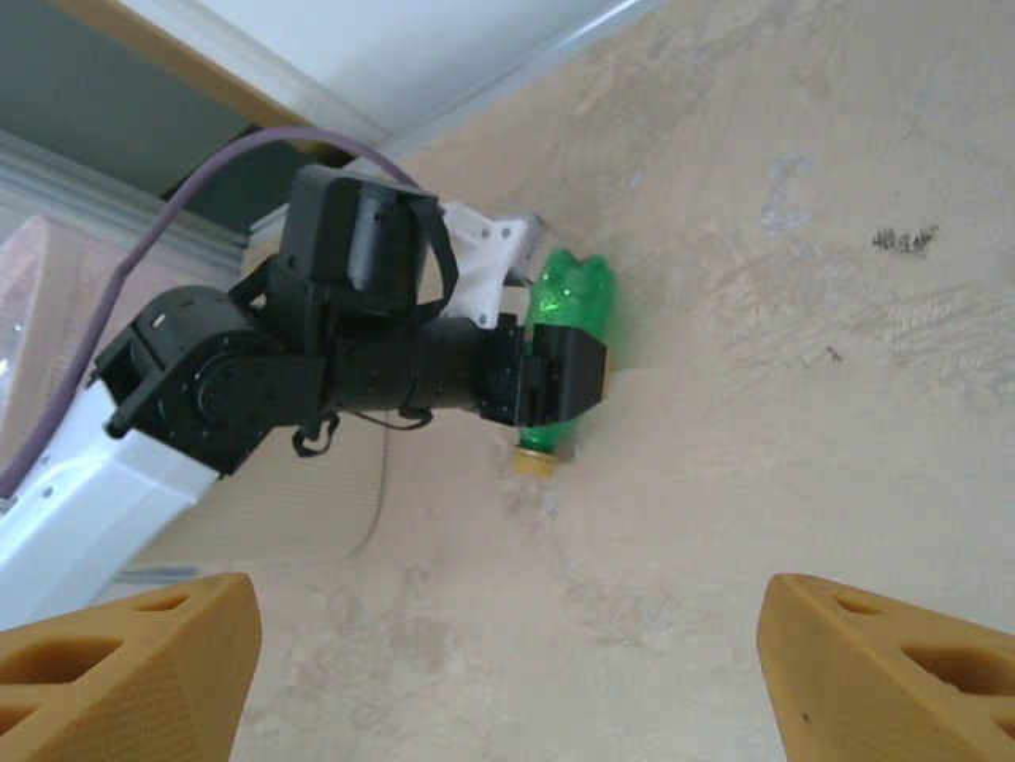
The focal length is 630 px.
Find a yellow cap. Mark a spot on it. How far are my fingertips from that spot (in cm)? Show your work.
Where the fingertips would meet: pixel (508, 602), depth ≈ 9.4 cm
Yellow cap: pixel (530, 464), depth ≈ 43.0 cm
Forward = object depth - fingertip depth = 43.0 - 9.4 = 33.6 cm
Right of the fingertips ≈ 1.8 cm
Down from the fingertips ≈ 2.6 cm
Total distance = √(forward² + right² + down²) = √(33.6² + 1.8² + 2.6²) = 33.7 cm
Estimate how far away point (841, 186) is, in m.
0.384
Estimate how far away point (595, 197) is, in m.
0.509
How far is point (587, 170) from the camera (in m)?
0.521
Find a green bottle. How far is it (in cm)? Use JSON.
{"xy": [573, 294], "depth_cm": 43.9}
